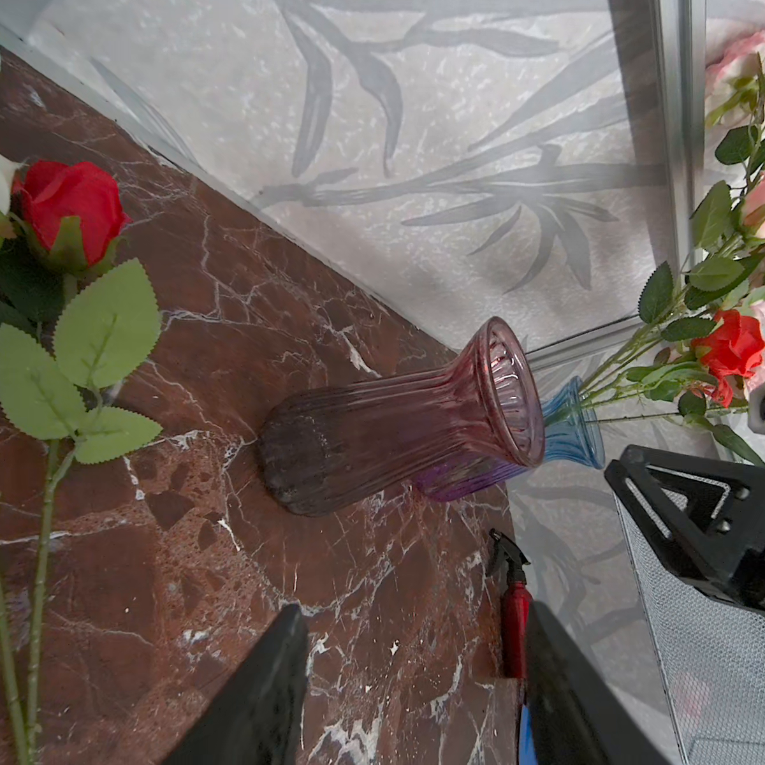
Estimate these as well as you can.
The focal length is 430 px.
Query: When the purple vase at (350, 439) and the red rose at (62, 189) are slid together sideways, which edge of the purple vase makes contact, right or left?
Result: left
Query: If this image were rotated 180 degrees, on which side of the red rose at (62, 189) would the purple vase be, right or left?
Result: left
